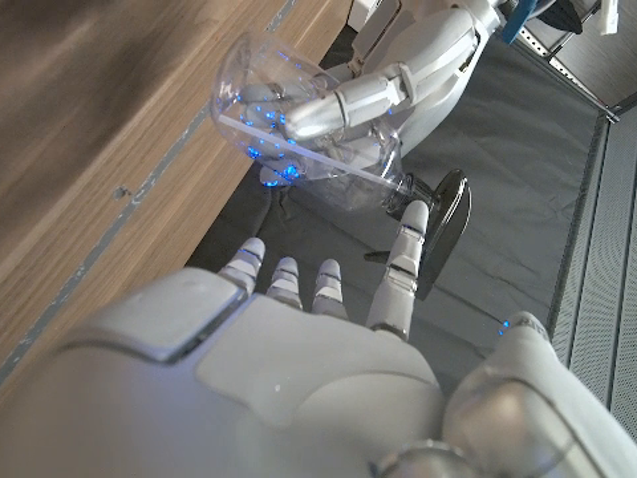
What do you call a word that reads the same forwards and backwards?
A palindrome
Check whether the distance from the camera to the bottle at x=442, y=237 exceeds 5 inches. (yes/no)
Yes.
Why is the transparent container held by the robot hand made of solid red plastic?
The container isn't red; it is clear and see-through.
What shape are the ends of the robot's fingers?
The robot's fingertips are rounded.
distance from camera to the spot at pixel x=393, y=17?
8.6 inches.
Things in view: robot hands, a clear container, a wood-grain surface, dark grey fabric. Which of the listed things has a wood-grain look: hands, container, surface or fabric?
Surface
